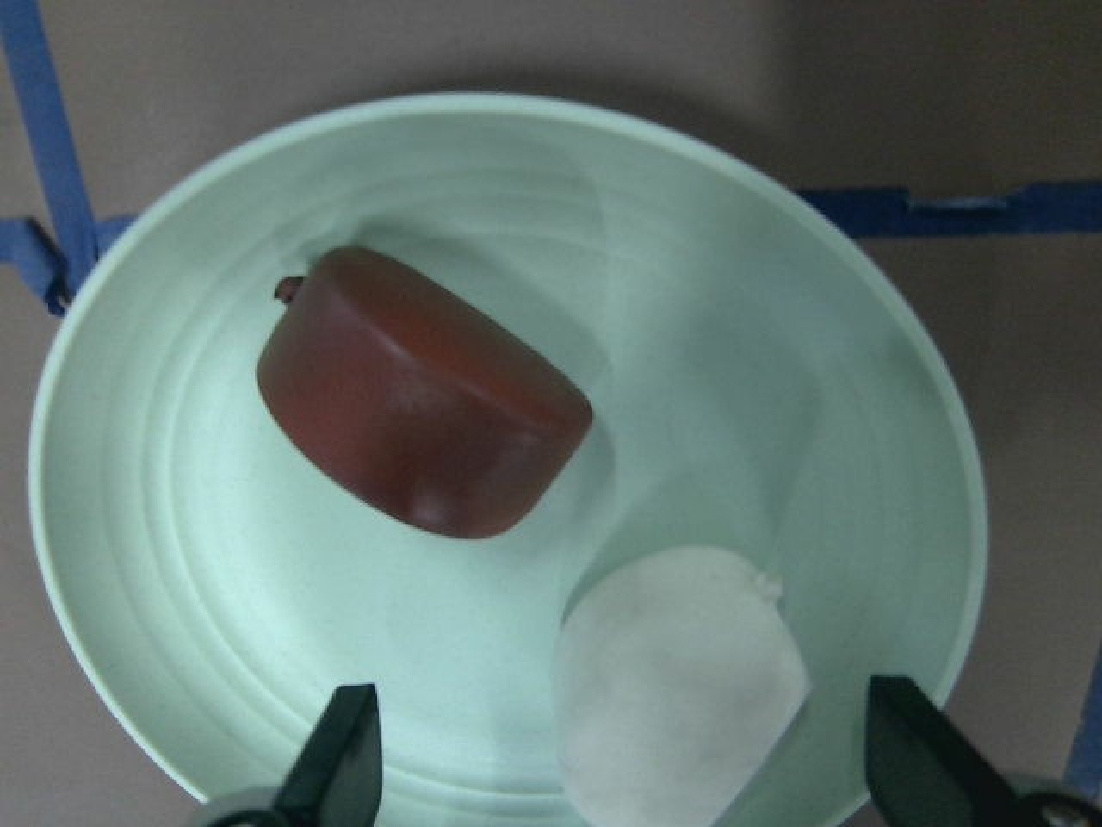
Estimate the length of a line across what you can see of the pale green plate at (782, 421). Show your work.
True size ≈ 18.5 cm
Edge pixels: (31, 460), (977, 460)
Apparent size = 977 − 31 = 946 px
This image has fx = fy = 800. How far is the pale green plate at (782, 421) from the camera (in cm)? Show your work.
Depth = focal length × true size / apparent size = 800 × 18.5 / 946 = 15.6 cm
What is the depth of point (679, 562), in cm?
17.4
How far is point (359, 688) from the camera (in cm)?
14.1
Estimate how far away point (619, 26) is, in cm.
15.0
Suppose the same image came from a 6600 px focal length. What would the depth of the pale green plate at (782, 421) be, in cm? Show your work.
Depth = focal length × true size / apparent size = 6600 × 18.5 / 946 = 129.1 cm
